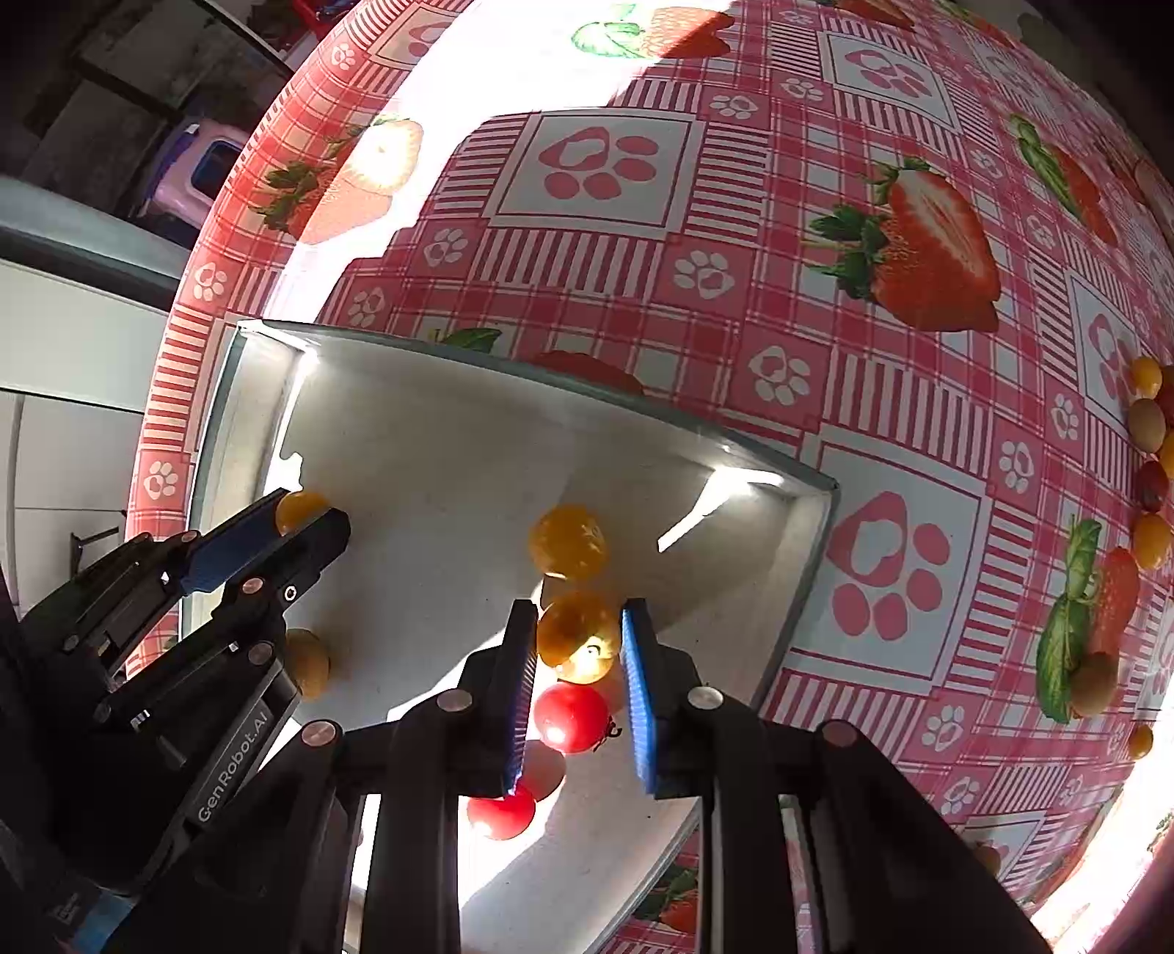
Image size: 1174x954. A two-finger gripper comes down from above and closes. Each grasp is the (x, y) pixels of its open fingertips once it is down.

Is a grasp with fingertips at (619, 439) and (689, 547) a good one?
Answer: No

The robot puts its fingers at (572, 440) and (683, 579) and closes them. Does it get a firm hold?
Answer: No

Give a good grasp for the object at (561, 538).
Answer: [[555, 470], [591, 616]]

